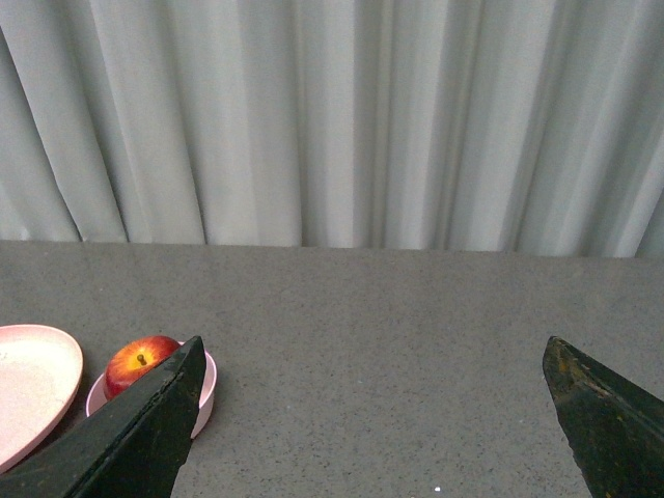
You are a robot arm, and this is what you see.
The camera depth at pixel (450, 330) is 53.7 centimeters.
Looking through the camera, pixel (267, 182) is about 67.5 centimeters away.
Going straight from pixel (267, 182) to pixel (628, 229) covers 60.8 centimeters.
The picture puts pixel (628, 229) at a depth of 68.7 centimeters.
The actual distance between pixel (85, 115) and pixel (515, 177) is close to 68.6 centimeters.
